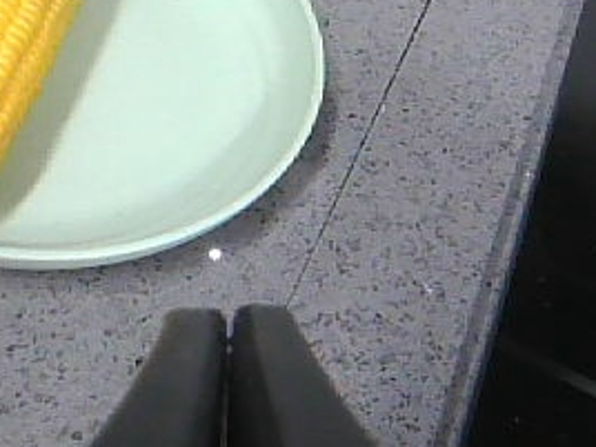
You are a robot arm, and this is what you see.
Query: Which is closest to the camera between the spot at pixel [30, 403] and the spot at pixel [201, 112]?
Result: the spot at pixel [30, 403]
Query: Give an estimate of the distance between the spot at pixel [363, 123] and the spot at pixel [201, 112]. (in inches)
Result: 2.4 inches
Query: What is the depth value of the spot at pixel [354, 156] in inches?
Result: 14.6 inches
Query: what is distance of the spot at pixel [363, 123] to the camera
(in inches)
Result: 15.0 inches
